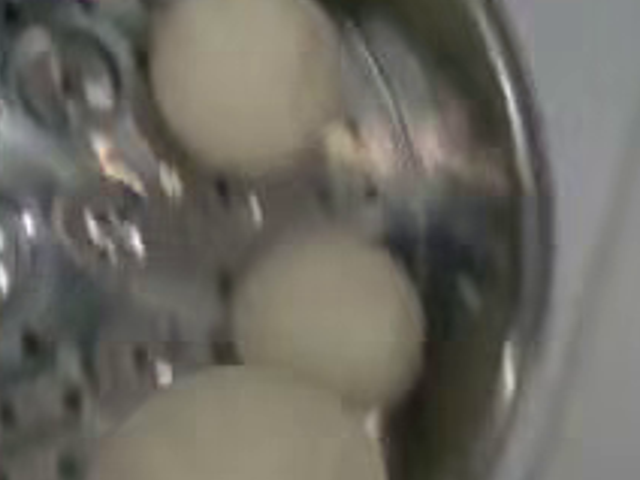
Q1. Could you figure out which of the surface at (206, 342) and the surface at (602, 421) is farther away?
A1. The surface at (602, 421).

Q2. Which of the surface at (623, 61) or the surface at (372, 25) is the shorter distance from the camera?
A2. The surface at (372, 25).

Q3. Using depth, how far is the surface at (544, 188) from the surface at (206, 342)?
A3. About 139 mm.

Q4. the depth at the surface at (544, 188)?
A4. About 387 mm.

